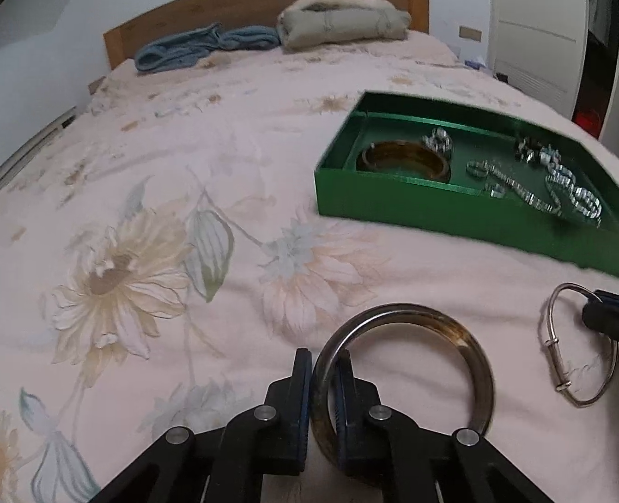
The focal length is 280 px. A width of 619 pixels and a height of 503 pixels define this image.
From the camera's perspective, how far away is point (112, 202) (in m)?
0.241

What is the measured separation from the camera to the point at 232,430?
64mm

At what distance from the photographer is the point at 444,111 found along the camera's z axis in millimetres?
291

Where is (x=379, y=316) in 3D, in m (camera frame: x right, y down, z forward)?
(0.030, 0.027, 0.116)

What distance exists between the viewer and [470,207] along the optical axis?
0.146 metres

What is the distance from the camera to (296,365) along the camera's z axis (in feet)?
0.331

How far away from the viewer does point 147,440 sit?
0.089 m

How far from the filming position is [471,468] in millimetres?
44

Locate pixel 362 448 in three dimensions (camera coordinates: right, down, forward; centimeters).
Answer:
(1.4, 5.2, 6.1)

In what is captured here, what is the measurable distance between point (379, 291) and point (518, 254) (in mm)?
102

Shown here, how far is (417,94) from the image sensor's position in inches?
15.76

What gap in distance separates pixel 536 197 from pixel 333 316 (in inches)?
8.23

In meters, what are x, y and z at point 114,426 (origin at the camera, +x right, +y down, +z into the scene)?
(-0.095, 0.079, 0.093)

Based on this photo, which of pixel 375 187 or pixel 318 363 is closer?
pixel 318 363

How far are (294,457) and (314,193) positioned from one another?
0.171 m

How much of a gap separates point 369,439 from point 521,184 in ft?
0.832

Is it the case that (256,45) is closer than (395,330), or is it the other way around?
(395,330)

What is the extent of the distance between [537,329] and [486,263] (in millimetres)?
50

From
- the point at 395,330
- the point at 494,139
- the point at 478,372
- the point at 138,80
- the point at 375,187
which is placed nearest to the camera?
the point at 478,372

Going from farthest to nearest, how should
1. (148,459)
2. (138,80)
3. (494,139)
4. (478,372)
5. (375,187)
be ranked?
(138,80)
(494,139)
(375,187)
(478,372)
(148,459)

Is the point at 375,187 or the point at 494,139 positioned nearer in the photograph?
the point at 375,187

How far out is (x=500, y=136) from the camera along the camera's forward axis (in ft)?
0.907

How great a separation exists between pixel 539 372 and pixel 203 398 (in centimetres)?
15.9
